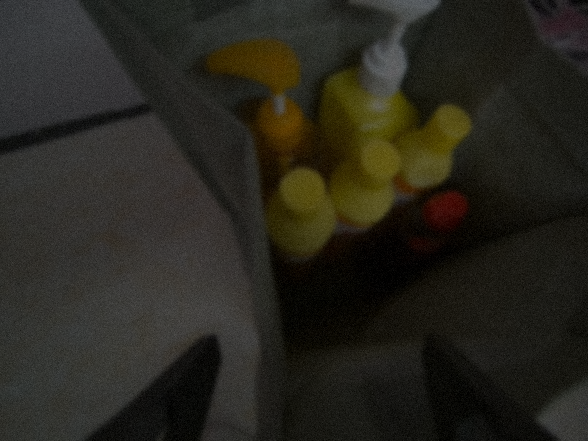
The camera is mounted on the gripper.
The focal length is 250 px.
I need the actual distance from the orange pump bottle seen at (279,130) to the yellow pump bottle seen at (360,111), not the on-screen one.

0.069 m

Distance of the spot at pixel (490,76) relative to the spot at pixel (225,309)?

0.364 m

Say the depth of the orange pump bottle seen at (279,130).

0.175 m

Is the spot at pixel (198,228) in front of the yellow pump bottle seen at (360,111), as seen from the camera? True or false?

false

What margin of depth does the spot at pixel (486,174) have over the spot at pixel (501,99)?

0.031 m

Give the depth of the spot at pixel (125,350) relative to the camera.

0.333 m

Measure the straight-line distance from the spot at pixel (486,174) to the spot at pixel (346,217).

0.121 m

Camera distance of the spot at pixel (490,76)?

0.159 m

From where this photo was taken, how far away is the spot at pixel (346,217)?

0.191 m

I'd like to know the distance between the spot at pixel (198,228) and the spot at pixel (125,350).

0.162 m

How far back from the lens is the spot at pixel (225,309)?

0.349 m

